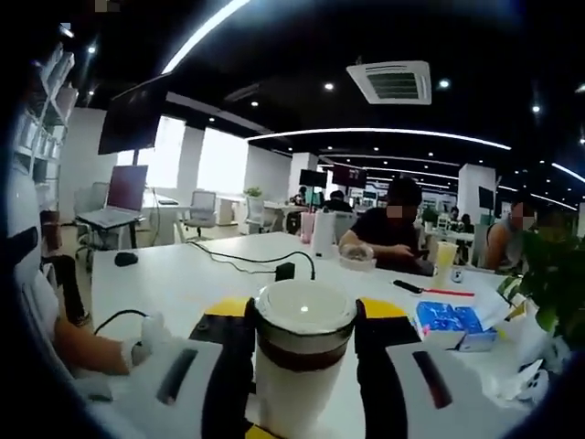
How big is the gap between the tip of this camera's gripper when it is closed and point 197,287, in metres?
0.47

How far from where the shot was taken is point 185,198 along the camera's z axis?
413.2 cm

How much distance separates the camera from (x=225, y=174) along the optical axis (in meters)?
5.15

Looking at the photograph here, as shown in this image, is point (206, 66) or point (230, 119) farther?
point (230, 119)

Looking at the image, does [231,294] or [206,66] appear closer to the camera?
[231,294]

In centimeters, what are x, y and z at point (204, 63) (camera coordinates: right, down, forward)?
(-161.2, -243.4, 211.6)

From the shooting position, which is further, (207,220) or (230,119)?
(230,119)

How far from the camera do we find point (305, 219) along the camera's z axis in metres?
1.13

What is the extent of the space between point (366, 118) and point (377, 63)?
226.1cm

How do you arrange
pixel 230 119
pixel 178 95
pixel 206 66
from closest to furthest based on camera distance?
pixel 206 66, pixel 178 95, pixel 230 119

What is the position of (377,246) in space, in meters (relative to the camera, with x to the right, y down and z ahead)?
(0.376, 0.171, 0.920)

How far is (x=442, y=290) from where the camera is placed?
538 millimetres

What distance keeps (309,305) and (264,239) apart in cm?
106.4

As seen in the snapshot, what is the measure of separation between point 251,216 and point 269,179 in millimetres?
2819

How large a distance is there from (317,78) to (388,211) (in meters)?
2.66

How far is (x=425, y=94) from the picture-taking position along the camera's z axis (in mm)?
1769

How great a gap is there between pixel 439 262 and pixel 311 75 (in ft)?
10.21

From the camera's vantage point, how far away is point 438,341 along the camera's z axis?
26.0 cm

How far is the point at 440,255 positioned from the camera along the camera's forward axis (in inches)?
21.89

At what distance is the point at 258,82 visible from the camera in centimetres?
285.9

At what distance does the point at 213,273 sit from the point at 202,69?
3479 millimetres

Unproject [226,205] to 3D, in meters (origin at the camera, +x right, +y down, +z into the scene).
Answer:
(-1.914, -0.185, 4.536)

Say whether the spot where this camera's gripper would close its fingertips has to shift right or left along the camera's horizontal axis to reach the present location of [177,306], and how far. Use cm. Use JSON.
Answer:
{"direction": "left", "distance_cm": 30.3}

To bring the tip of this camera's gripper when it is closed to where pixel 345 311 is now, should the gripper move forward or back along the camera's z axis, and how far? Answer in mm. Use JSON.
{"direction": "back", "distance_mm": 37}

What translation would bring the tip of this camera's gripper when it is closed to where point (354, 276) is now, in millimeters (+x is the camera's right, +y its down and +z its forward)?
(182, 187, 558)

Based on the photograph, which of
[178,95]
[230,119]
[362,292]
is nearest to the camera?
[362,292]

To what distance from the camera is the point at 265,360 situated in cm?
8.6
